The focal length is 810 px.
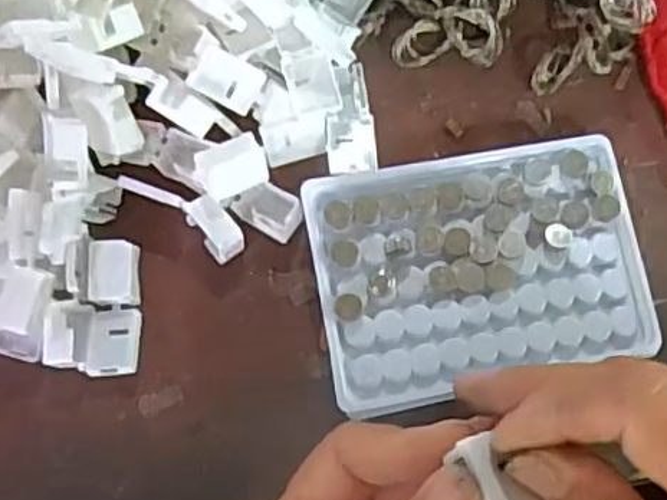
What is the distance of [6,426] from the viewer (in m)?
0.34

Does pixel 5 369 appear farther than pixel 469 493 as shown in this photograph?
Yes

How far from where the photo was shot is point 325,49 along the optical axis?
33.8 cm

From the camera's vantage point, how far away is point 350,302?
31.5cm

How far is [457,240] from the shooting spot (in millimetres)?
320

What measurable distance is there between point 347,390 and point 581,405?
144mm

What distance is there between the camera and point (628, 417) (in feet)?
0.58

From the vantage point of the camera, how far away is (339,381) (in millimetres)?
315

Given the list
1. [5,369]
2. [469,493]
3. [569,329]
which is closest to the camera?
[469,493]

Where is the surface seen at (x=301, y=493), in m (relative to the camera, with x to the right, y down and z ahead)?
(-0.010, 0.073, 0.242)

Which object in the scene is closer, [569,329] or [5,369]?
[569,329]

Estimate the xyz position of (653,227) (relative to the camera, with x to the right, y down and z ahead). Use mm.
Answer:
(138, -10, 338)

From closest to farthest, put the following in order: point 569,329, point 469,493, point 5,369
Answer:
point 469,493
point 569,329
point 5,369

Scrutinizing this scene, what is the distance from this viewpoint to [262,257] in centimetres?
34.8

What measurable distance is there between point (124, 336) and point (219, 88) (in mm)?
107

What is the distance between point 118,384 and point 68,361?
21 millimetres

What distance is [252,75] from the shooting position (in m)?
0.34

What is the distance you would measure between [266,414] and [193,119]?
122mm

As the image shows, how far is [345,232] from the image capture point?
1.076 ft

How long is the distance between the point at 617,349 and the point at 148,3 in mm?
234

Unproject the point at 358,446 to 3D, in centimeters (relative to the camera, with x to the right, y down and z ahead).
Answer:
(0.7, 5.7, 23.4)
